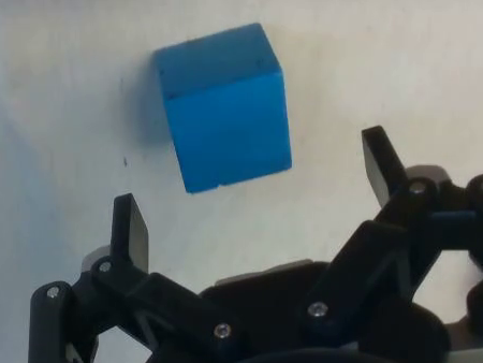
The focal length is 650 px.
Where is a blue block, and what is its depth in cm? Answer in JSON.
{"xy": [221, 78], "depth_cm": 26.8}
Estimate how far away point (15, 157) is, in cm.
33.5
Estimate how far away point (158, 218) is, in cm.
36.7
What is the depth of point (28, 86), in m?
0.310
